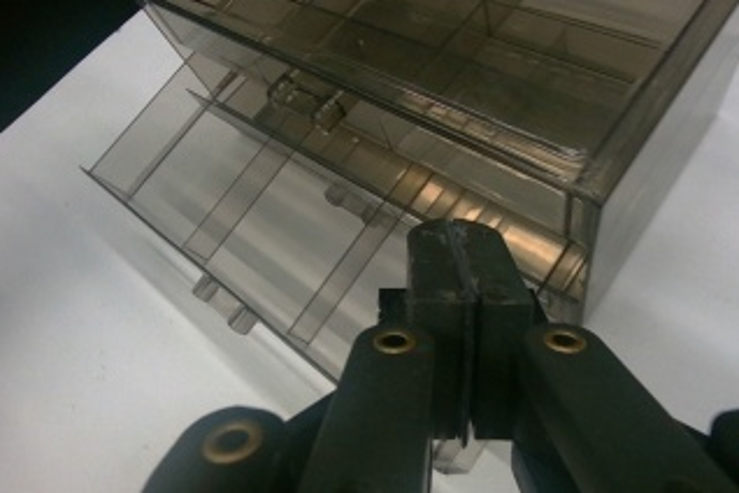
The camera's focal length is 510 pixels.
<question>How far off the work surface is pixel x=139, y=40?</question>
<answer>It's 0.0 cm up.</answer>
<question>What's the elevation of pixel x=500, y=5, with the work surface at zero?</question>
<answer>It's 7.6 cm up.</answer>
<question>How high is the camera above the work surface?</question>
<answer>It's 21.7 cm up.</answer>
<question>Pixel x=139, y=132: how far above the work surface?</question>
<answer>It's 5.5 cm up.</answer>
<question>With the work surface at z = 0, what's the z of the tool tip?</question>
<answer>The tips are 11.6 cm up.</answer>
